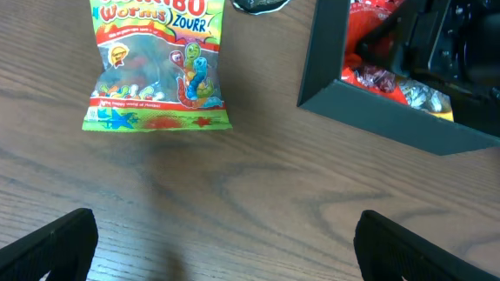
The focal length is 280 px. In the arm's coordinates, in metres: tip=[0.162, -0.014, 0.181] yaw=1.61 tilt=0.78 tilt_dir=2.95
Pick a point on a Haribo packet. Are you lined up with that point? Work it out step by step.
Haribo packet: pixel (156, 5)
Spot straight below the gripper: (177, 215)
Error right in the picture ≈ -0.036 m
Error up in the picture ≈ 0.201 m
Picture right, in the arm's axes = (cos(yaw), sin(yaw)) = (cos(1.61), sin(1.61)) = (-0.039, 0.999)
Picture up, in the arm's axes = (-sin(yaw), cos(yaw)) = (-0.999, -0.039)
Move = error right * picture right + error up * picture up = -0.036 * (-0.039, 0.999) + 0.201 * (-0.999, -0.039) = (-0.199, -0.044) m
Target = tip + move = (0.162, -0.014) + (-0.199, -0.044) = (-0.037, -0.058) m
Distance to move = sqrt((-0.199)^2 + (-0.044)^2) = 0.204 m
Lined up (within 0.02 m)? 0.204 >= 0.02, so no
